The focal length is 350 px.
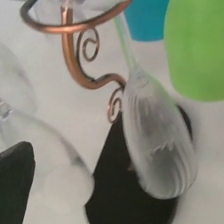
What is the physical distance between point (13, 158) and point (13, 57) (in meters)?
0.618

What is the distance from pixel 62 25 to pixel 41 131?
0.440 ft

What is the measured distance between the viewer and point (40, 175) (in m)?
0.282

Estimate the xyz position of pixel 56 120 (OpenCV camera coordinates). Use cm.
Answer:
(-9.0, 1.4, 57.9)

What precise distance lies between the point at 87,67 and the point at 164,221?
328 millimetres

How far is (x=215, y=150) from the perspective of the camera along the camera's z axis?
1.542 ft

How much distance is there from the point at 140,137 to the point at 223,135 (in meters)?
0.254

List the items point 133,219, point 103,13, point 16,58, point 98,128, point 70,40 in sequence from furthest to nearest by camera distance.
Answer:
point 16,58 → point 98,128 → point 133,219 → point 70,40 → point 103,13

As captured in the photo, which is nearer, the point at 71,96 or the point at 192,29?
the point at 192,29

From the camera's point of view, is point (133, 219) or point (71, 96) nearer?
point (133, 219)

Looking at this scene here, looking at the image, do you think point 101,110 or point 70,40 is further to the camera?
point 101,110

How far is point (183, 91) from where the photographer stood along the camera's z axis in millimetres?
310

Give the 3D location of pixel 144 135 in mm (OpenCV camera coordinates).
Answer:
(25, 18, 265)

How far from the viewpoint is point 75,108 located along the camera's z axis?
0.584 m

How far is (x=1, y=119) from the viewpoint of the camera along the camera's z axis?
0.242 m

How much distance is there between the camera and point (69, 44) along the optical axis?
28.0 cm

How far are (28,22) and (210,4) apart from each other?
14.6cm

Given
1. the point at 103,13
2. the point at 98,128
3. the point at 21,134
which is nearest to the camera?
the point at 103,13

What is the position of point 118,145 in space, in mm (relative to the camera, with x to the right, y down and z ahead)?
(10, 48, 499)

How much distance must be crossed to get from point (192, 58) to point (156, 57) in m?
0.339

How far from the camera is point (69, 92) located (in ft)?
2.003

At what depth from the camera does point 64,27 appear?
0.493 ft

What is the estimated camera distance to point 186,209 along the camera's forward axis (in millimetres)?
432
